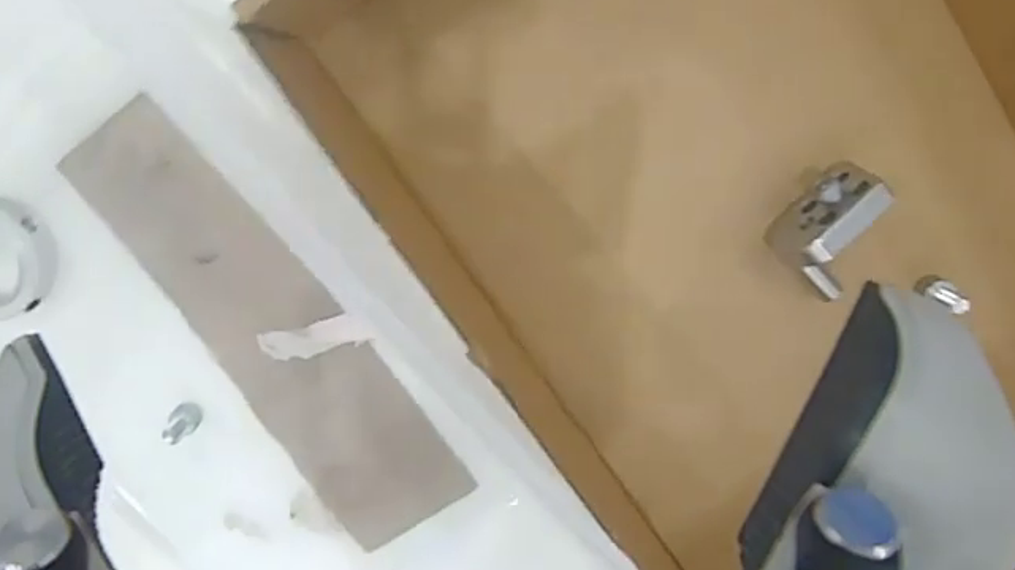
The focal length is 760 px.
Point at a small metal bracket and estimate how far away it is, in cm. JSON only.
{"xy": [830, 224], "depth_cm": 26.8}
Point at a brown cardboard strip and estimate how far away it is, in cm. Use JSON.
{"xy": [260, 317], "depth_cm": 31.7}
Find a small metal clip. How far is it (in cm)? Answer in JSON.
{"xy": [181, 423], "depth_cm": 33.2}
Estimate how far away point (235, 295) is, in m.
0.315
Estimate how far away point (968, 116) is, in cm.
27.8
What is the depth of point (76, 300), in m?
0.319
